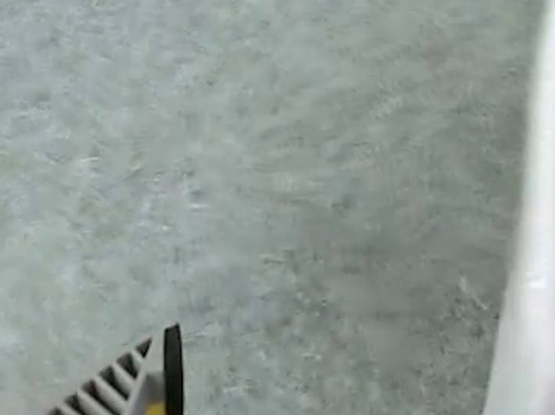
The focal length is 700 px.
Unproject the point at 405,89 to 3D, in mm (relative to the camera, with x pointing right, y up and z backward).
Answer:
(61, 57, -347)

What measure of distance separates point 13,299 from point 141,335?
59 mm

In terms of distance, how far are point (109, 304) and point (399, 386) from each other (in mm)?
125

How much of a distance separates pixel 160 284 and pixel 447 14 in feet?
0.65

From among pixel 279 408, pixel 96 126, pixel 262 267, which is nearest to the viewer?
pixel 279 408

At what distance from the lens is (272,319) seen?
0.29 meters

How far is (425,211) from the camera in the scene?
1.053 ft

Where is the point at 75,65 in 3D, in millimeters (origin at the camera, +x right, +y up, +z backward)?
(-101, 71, -346)

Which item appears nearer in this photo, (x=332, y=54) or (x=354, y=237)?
(x=354, y=237)

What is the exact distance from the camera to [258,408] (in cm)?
27.8

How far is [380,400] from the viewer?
0.28 meters

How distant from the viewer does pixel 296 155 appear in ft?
1.08

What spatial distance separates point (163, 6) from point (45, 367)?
0.634ft

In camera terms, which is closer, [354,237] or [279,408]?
[279,408]

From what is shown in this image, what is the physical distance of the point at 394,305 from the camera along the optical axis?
301 millimetres

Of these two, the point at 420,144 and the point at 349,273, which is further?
the point at 420,144

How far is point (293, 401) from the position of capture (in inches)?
11.03

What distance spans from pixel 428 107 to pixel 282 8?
90 millimetres

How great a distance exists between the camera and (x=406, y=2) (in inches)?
14.54

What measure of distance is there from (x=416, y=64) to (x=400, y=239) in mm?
93

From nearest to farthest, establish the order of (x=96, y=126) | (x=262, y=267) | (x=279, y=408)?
(x=279, y=408), (x=262, y=267), (x=96, y=126)

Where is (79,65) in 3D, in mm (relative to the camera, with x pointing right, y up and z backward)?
(-99, 71, -346)

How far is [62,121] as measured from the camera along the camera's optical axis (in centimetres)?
33.2
